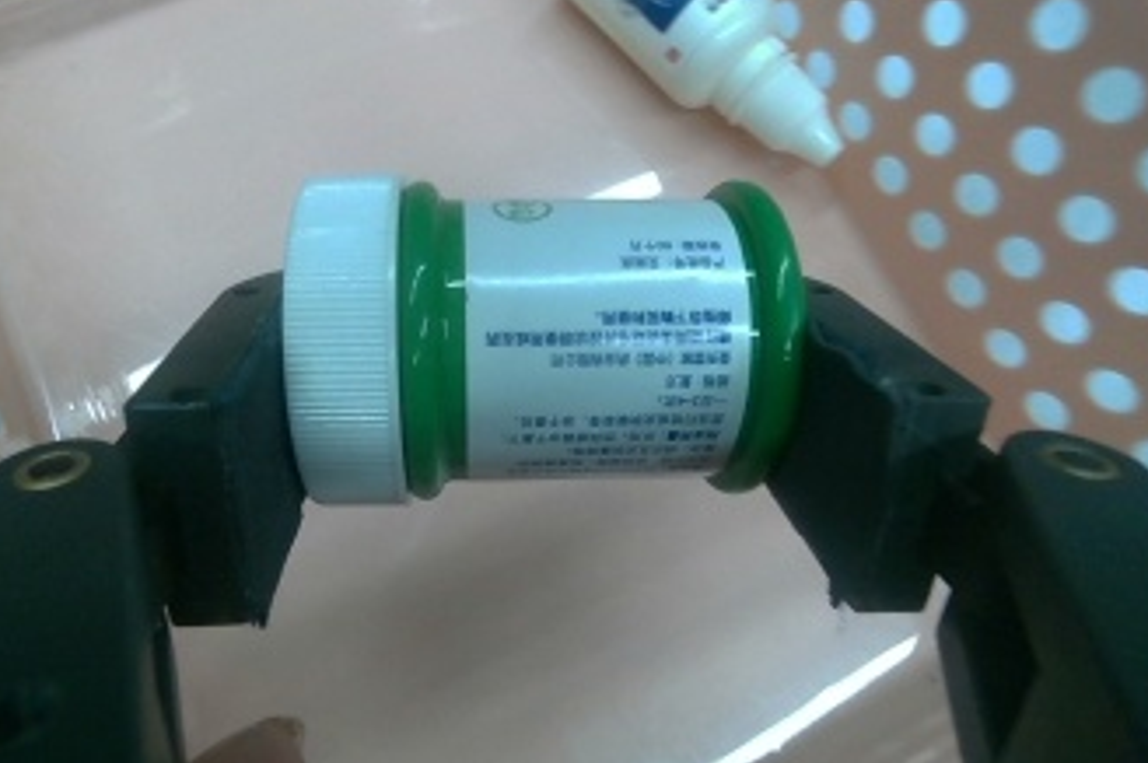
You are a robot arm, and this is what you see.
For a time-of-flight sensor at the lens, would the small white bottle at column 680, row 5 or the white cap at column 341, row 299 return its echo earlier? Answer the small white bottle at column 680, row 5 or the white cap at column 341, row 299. the white cap
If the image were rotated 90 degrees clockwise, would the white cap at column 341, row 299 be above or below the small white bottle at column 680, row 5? above
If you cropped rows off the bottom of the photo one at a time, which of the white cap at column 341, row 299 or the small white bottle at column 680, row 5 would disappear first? the white cap
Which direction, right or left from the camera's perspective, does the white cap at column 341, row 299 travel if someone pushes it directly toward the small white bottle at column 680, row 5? right
